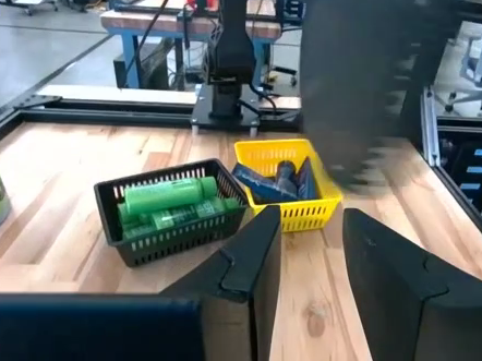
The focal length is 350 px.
**Question:** Horizontally, relative to the black basket at [145, 248], is the yellow basket at [305, 214] left or right in the picture?
**Answer:** Right.

**Question:** To narrow the gap to the black basket at [145, 248], which vertical direction should the gripper move in the picture?
**Answer:** Down.

